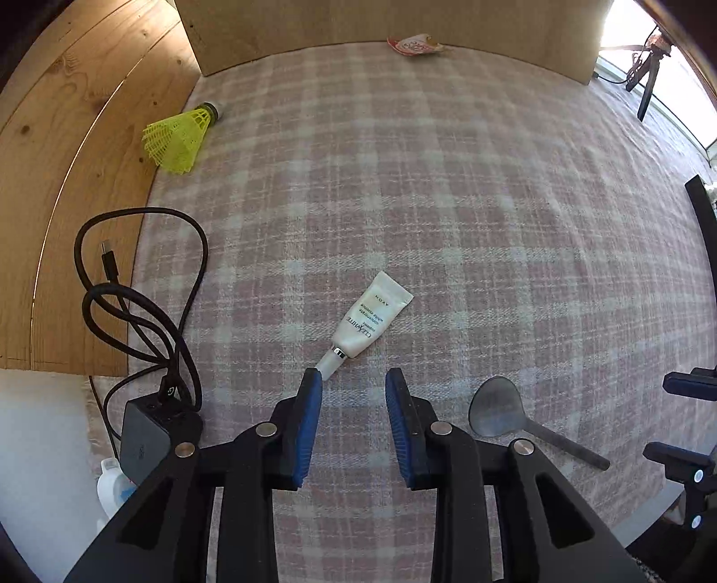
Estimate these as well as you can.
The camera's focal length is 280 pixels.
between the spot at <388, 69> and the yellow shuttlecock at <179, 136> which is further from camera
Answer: spot at <388, 69>
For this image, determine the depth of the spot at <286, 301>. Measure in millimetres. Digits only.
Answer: 155
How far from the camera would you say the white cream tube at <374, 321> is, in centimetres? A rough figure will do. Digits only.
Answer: 14
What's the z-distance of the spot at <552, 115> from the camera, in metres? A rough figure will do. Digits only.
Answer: 0.17
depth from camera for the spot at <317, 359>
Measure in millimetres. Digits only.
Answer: 147
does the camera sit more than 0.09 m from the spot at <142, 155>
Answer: Yep.
